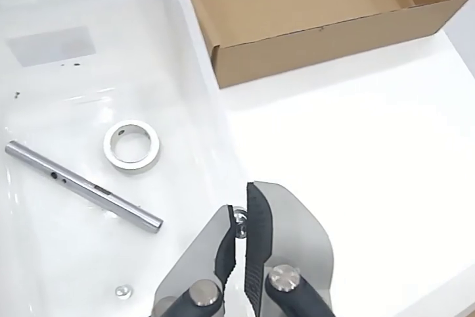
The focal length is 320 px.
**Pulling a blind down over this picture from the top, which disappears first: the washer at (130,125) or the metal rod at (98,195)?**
the washer

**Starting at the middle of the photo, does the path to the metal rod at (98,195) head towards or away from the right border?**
away from

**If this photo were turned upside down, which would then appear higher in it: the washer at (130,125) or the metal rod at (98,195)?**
the metal rod

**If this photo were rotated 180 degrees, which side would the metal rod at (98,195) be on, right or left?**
right

